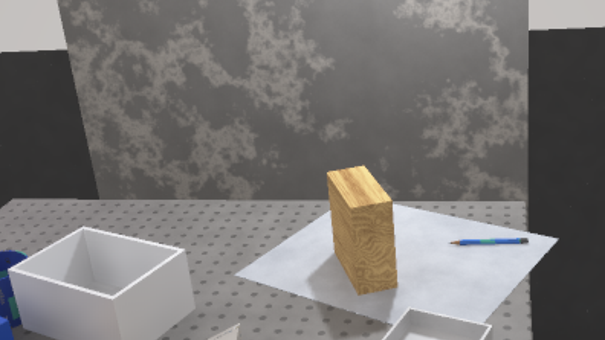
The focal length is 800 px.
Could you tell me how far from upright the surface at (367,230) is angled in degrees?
0 degrees.
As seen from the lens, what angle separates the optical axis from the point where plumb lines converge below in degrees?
68 degrees.
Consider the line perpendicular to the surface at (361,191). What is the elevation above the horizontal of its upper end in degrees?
90 degrees.
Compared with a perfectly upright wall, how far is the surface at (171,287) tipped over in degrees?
0 degrees.
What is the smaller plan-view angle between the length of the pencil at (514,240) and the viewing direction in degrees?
80 degrees.
